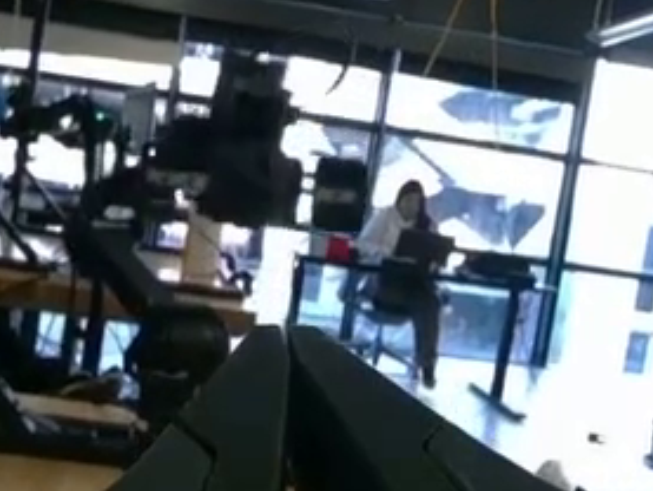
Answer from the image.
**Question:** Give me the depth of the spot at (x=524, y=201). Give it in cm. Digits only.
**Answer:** 494.2

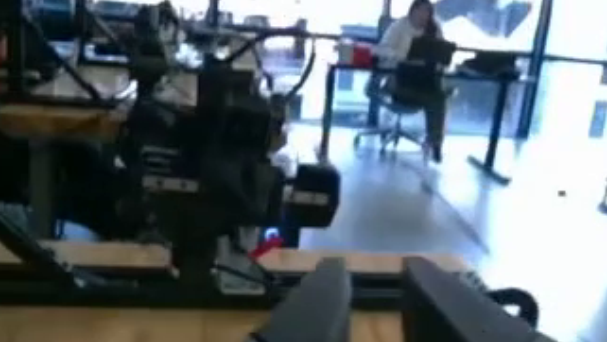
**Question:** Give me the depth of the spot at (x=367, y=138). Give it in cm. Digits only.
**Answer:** 463.1

